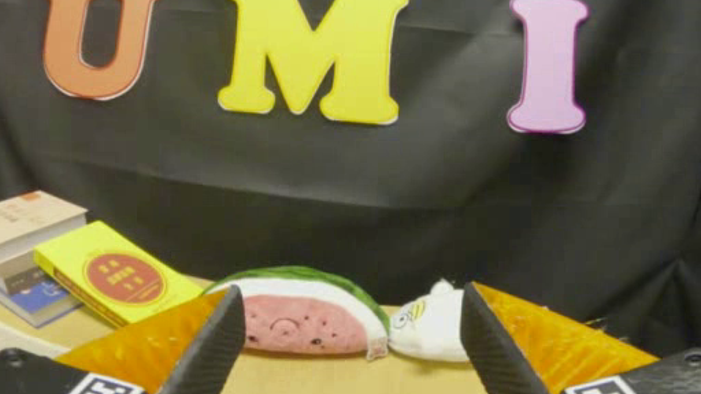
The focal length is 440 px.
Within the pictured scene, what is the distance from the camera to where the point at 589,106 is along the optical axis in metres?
0.777

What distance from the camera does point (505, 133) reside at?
2.616ft

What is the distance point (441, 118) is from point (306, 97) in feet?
0.853

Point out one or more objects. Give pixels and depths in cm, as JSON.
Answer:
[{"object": "watermelon slice", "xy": [303, 312], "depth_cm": 60.6}, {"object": "yellow book", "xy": [118, 274], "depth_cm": 64.6}]

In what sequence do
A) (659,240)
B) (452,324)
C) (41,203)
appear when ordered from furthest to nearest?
(659,240) > (41,203) > (452,324)

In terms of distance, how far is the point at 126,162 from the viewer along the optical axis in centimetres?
86.8

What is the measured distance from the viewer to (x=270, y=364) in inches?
24.25

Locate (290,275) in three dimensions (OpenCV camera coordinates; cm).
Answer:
(-8.5, 13.3, 62.7)

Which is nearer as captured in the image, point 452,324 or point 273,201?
point 452,324

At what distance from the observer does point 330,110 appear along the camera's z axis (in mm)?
817

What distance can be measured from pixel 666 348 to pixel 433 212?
74.4 cm

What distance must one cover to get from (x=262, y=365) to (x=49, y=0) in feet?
3.273

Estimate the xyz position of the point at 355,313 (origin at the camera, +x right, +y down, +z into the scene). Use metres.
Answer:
(0.005, 0.197, 0.621)

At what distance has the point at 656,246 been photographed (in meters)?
0.847

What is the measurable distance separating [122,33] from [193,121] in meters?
0.280

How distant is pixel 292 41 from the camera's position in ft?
2.567

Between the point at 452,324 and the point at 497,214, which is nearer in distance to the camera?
the point at 452,324

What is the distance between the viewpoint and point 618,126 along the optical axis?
2.570 feet
